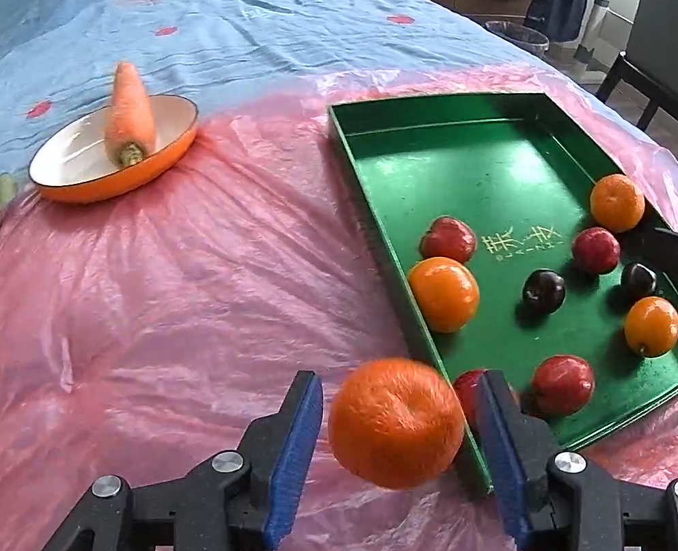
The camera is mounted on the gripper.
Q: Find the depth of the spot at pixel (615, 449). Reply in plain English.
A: The spot at pixel (615, 449) is at a depth of 180 mm.
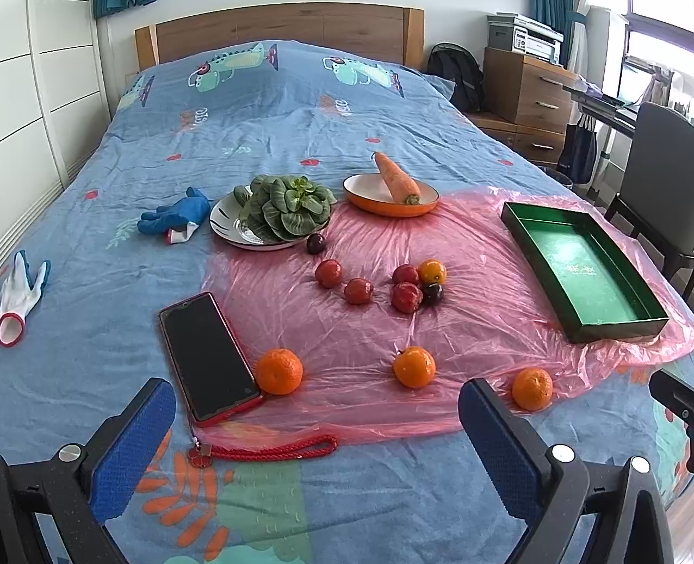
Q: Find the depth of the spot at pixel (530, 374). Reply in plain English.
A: The spot at pixel (530, 374) is at a depth of 293 mm.
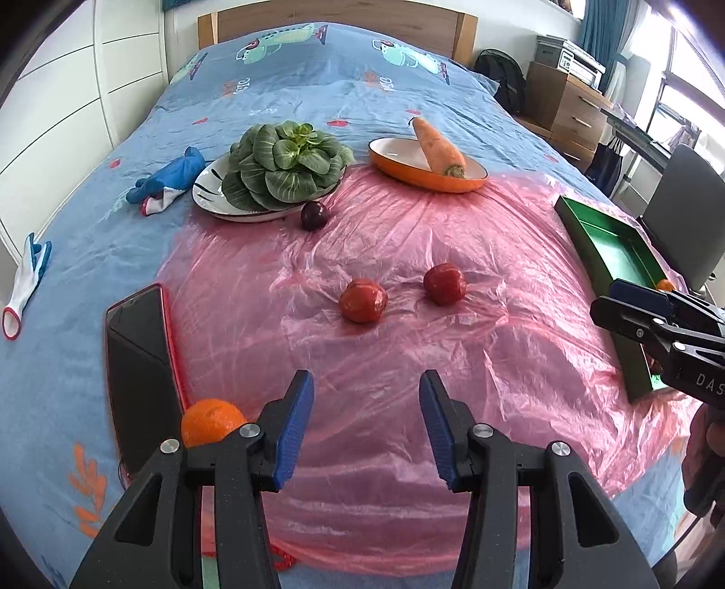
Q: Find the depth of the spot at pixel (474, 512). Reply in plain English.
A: The spot at pixel (474, 512) is at a depth of 47 mm.
